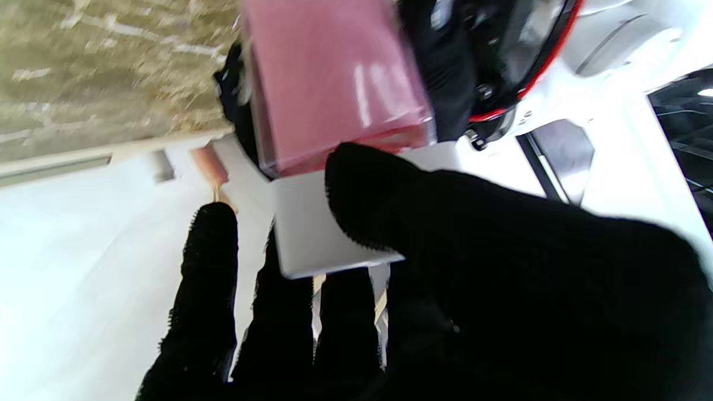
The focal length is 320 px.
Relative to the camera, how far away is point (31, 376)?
1.334 ft

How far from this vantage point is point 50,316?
1.445ft

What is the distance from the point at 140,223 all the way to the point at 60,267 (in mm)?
136

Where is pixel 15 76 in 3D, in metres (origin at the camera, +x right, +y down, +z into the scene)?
(-0.302, -0.110, 0.269)

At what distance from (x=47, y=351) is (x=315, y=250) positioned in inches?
21.59

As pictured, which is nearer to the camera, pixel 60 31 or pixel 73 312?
pixel 60 31

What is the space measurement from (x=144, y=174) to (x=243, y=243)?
0.801 feet

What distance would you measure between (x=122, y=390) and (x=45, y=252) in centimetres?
23.8

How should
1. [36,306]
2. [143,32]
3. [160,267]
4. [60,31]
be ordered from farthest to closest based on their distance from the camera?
[160,267] > [36,306] > [143,32] > [60,31]

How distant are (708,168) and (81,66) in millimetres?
3199

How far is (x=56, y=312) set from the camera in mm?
447

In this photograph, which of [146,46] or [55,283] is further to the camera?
[55,283]

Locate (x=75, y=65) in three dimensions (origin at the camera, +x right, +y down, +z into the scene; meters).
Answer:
(-0.268, -0.129, 0.294)

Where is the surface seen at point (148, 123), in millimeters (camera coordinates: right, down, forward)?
(-318, -119, 480)

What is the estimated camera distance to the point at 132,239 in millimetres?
558

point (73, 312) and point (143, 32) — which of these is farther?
point (73, 312)

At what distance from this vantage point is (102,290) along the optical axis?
0.50 meters

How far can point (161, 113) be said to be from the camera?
47.5 centimetres

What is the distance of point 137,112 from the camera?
433mm

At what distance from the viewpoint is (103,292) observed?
49.8cm

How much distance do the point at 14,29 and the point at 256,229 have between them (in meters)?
0.58

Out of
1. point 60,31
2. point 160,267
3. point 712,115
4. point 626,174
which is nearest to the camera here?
point 60,31

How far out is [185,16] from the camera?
0.30 m
